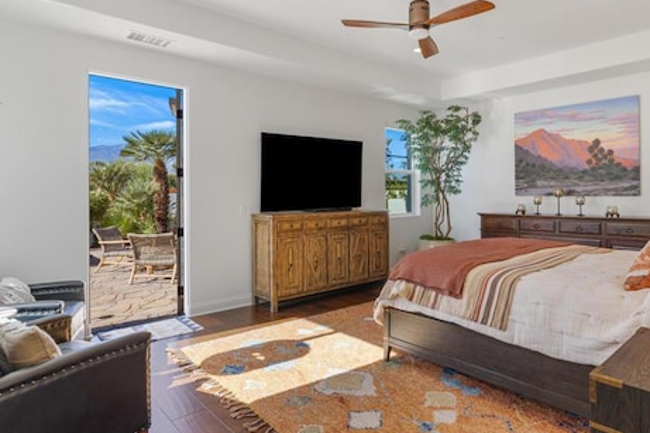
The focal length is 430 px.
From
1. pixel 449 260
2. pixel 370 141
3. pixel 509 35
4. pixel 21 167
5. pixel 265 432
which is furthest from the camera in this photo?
pixel 370 141

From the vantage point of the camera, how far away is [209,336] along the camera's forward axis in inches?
148

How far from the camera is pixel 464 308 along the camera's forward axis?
8.42ft

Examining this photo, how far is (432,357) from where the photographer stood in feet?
9.16

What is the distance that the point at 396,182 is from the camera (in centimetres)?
663

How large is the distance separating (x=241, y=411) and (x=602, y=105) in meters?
5.21

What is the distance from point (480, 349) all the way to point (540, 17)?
313cm

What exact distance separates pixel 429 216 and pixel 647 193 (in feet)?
9.75

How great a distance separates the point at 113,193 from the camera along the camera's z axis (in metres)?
7.40

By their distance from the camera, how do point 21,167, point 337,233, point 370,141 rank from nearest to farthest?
point 21,167 → point 337,233 → point 370,141

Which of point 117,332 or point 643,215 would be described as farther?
point 643,215

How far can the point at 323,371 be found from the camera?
2.96 meters

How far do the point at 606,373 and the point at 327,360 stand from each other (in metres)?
2.17

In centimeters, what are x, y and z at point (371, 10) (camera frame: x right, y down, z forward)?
(41, -181, 375)

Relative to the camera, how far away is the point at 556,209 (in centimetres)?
549

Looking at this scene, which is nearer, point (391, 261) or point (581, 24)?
point (581, 24)

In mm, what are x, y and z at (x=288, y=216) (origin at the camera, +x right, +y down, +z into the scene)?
(-385, 0, 4589)

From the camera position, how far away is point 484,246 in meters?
3.36

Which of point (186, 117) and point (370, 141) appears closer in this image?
point (186, 117)

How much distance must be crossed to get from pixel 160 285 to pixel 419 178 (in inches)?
165

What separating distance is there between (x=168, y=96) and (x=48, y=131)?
3412mm

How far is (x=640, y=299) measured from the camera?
2.01m

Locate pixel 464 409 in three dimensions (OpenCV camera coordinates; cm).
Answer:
(79, 109, 241)
